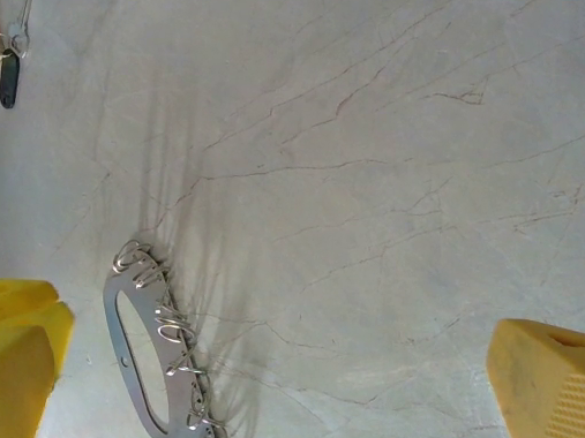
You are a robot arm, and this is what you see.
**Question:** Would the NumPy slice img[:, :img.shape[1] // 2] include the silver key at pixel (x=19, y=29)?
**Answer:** yes

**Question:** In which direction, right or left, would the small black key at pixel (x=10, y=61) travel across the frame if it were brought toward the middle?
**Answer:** right

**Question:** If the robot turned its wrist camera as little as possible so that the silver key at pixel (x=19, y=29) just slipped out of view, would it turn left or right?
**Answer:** right

